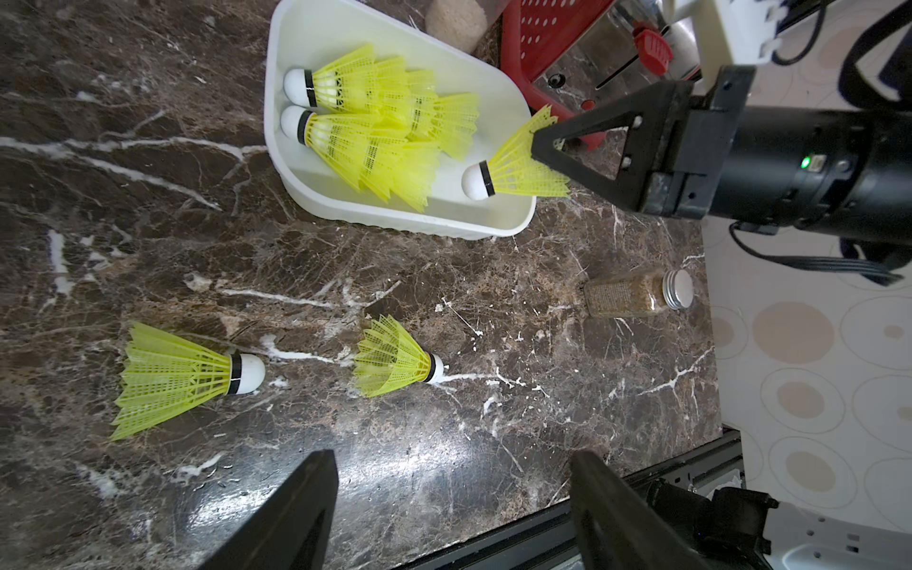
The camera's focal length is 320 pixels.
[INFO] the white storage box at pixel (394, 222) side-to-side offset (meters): left: 0.048
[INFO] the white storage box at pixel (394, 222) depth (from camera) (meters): 0.271
